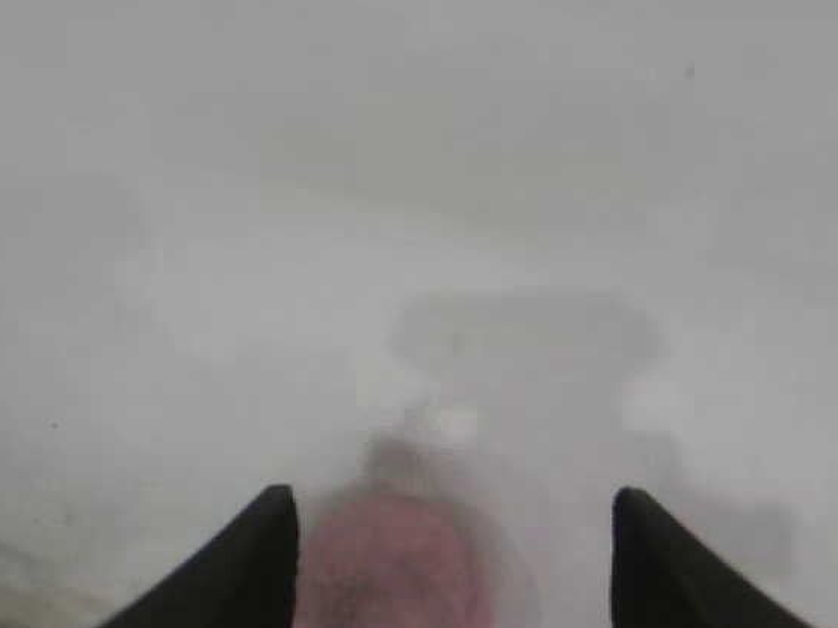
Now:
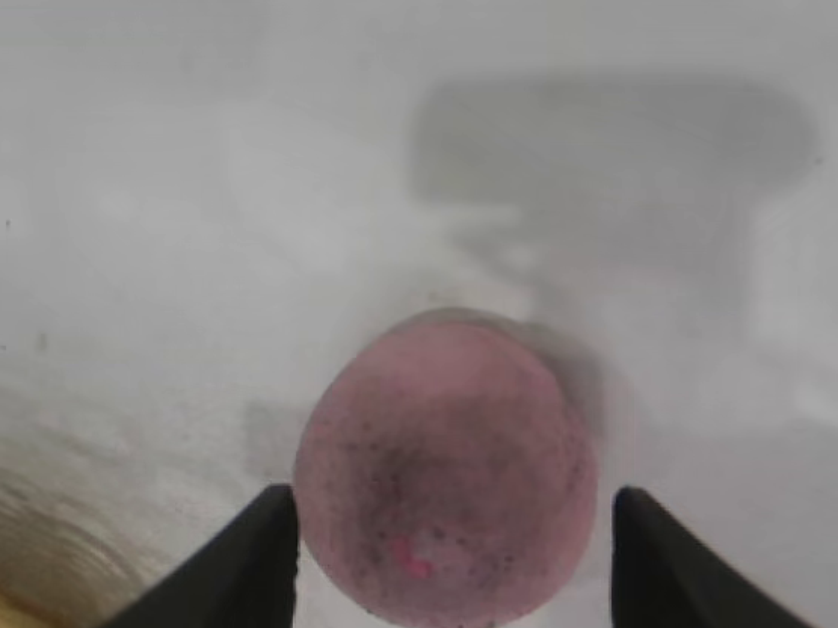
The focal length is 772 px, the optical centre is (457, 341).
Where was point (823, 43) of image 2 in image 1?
[620, 322]
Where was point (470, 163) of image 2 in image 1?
[403, 389]
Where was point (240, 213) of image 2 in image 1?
[238, 420]
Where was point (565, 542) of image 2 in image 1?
out of view
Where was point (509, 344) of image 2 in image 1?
[428, 513]
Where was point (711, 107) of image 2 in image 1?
[556, 358]
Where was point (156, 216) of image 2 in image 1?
[174, 422]
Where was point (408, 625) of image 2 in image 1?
out of view
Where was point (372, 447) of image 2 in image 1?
[334, 584]
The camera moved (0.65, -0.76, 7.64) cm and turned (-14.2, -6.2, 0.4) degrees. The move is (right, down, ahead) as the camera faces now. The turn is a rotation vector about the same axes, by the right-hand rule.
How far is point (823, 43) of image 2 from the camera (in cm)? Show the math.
Same point in image 1: (620, 322)
Lens distortion: small
With the camera's turn undone = (620, 322) rotated by (14.2, 6.2, -0.4) degrees = (717, 120)
Disparity in x = 717 - 823 = -106 px
Pixels from centre = 717 - 457 = 260 px
Depth = (focal length * move right - pixels from centre * move ahead) / disparity = (772 * 0.65 - 260 * 7.64) / (-106) = (501.8 - 1986.4) / (-106) = -1484.6 / (-106) = 14.0 cm
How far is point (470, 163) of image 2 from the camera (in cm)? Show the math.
Same point in image 1: (403, 389)
Lens distortion: small
With the camera's turn undone = (403, 389) rotated by (14.2, 6.2, -0.4) degrees = (487, 196)
Disparity in y = 196 - 163 = 33 px
Pixels from centre = 196 - 341 = -145 px
Depth = (focal length * move down - pixels from centre * move ahead) / disparity = (772 * (-0.76) - (-145) * 7.64) / 33 = (-586.72 - (-1107.8)) / 33 = 521.08 / 33 = 15.8 cm
